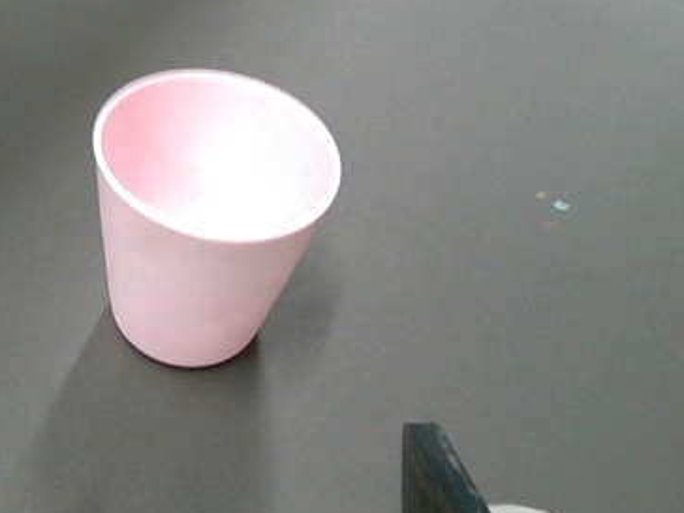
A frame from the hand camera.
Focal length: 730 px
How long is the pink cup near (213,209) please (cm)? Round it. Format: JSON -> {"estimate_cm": 10}
